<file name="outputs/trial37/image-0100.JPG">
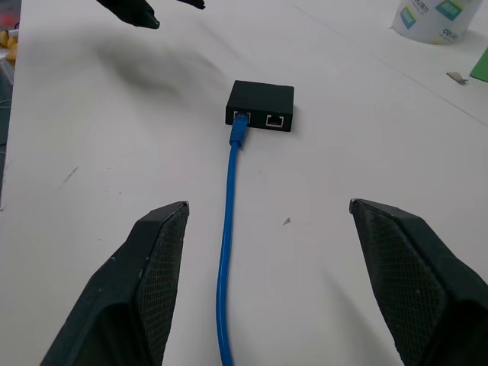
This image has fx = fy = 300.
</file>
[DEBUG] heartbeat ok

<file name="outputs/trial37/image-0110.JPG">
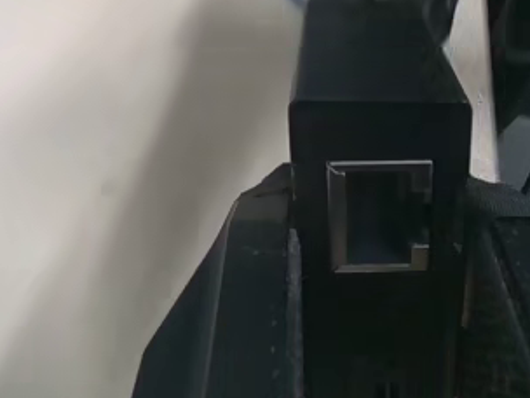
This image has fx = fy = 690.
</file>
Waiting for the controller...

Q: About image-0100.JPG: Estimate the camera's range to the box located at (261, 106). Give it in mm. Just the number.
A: 246
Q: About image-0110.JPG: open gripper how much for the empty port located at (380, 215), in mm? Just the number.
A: 11
